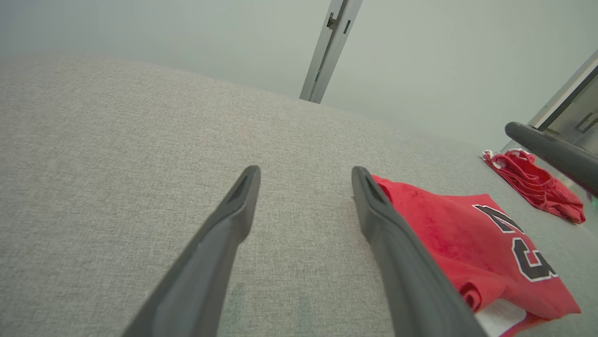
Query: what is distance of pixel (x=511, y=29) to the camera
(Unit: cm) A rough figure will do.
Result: 70 cm
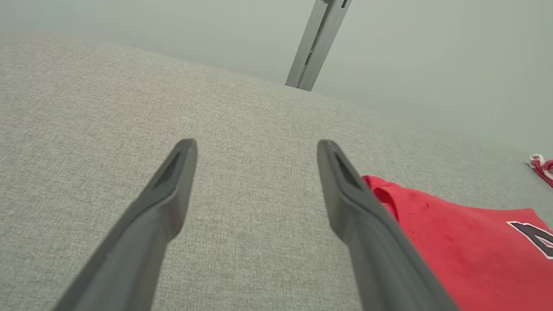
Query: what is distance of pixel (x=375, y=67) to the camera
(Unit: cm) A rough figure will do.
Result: 78 cm
